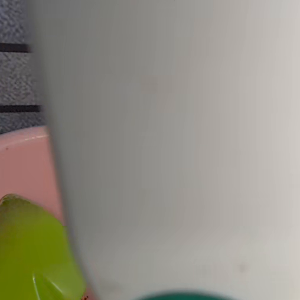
For this image, determine the depth of the white brush at [191, 54]. In cm, please. A rough figure will do. Approximately 5 cm
Camera distance of the surface at [12, 67] (cm)? A rough figure will do. Approximately 51 cm
depth from camera for the surface at [62, 292]
In cm, please. A rough figure will do. Approximately 32 cm
